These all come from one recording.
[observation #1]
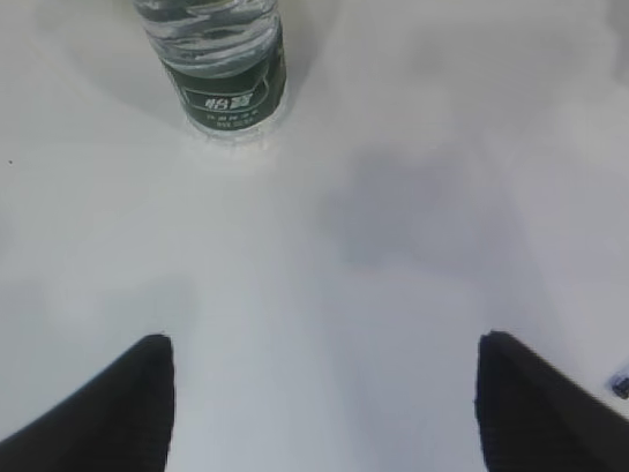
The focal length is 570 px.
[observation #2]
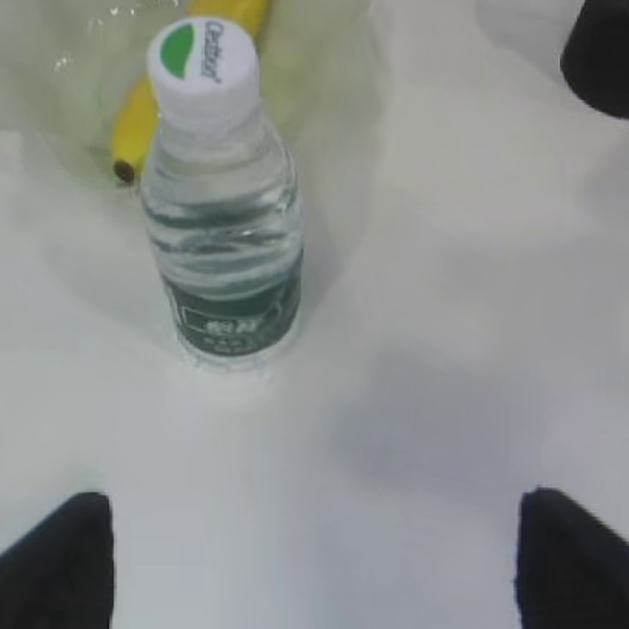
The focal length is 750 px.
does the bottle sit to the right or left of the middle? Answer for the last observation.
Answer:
left
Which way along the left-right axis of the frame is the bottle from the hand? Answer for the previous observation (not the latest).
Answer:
left
